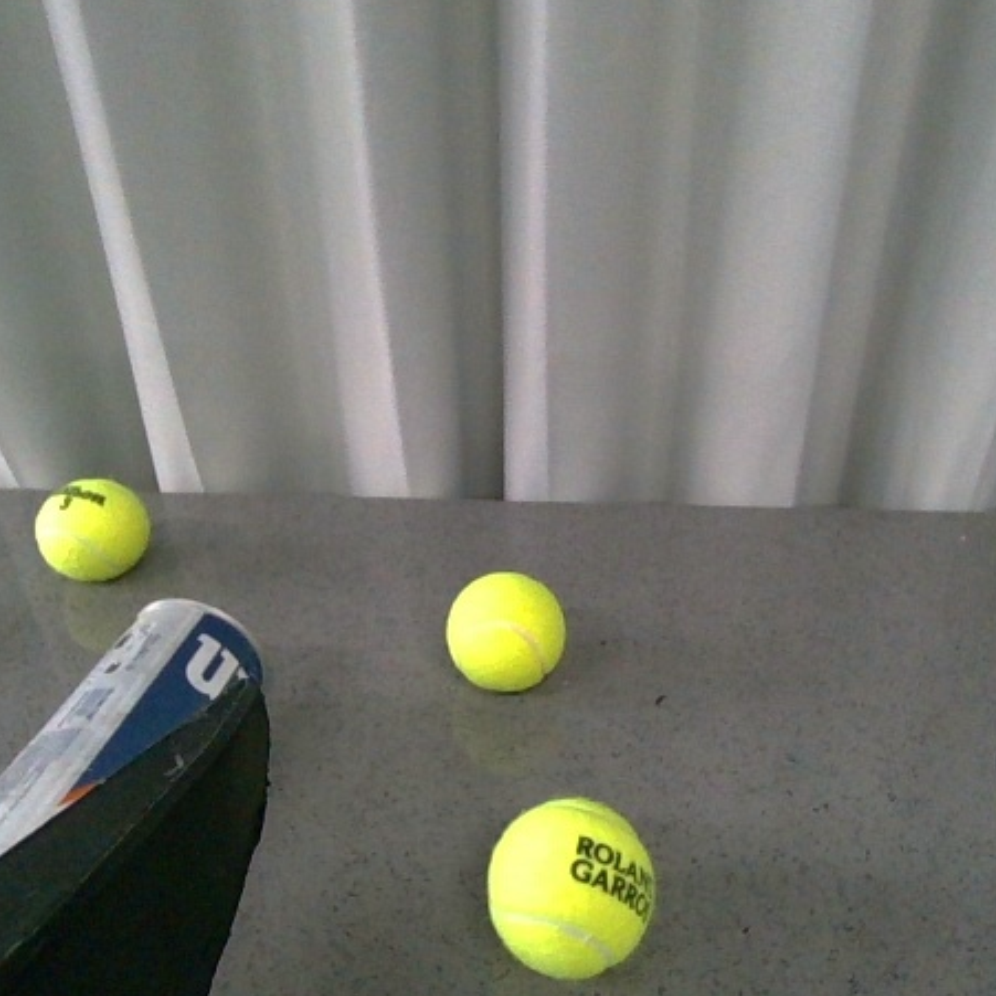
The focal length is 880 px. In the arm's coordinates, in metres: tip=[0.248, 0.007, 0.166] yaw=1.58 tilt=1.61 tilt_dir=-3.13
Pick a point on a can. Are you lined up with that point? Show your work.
Can: at (182, 654)
Where the gripper would land, going straight down: below the picture
Offset right in the picture ≈ -0.189 m
Offset up in the picture ≈ 0.256 m
Picture right, in the arm's axes = (cos(yaw), sin(yaw)) = (cos(1.58), sin(1.58)) = (-0.009, 1.000)
Picture up, in the arm's axes = (-sin(yaw), cos(yaw)) = (-1.000, -0.009)
Move = offset right × picture right + offset up × picture up = -0.189 × (-0.009, 1.000) + 0.256 × (-1.000, -0.009) = (-0.254, -0.191) m
Target = tip + move = (0.248, 0.007) + (-0.254, -0.191) = (-0.006, -0.184) m
Length of the move = √((-0.254)² + (-0.191)²) = 0.318 m
Lined up (within 0.02 m)? 0.318 ≥ 0.02, so no
